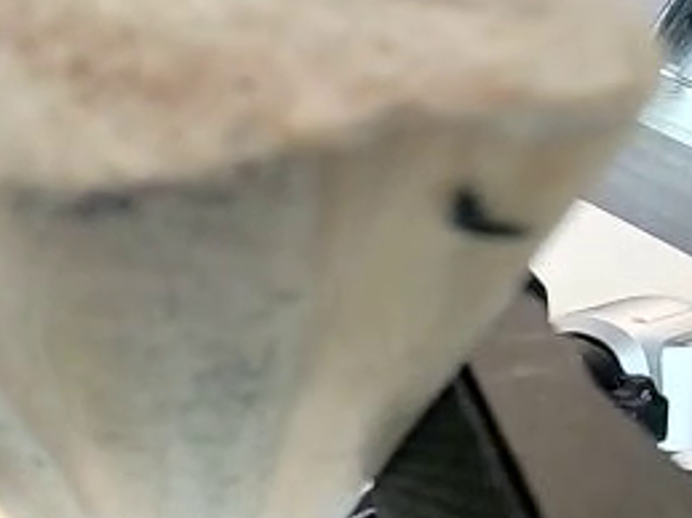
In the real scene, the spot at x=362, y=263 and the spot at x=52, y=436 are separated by 3.1 cm, point to point.
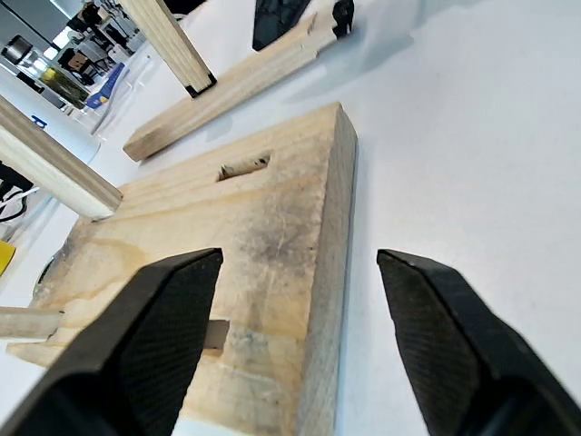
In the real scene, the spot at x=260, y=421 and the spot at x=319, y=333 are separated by 3.2 cm, point to point.
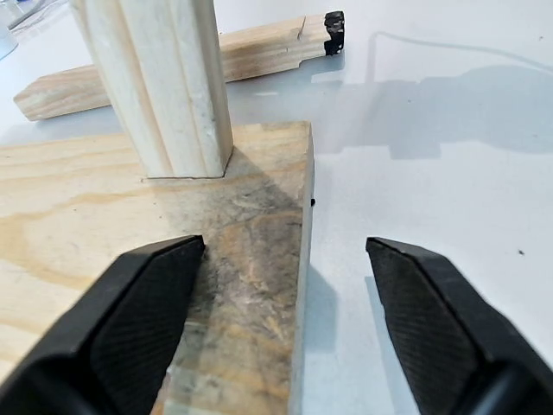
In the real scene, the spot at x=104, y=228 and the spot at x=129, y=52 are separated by 7.4 cm, point to point.
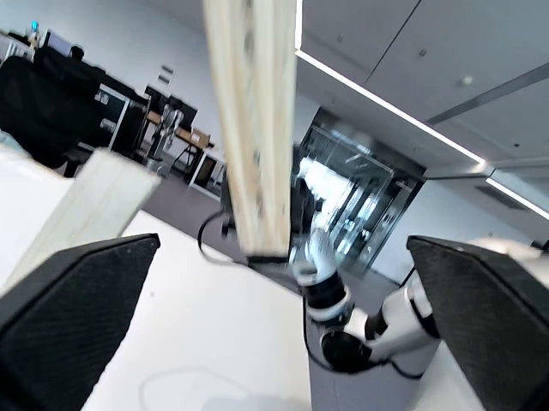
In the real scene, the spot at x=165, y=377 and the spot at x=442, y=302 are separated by 35.0 cm, point to point.
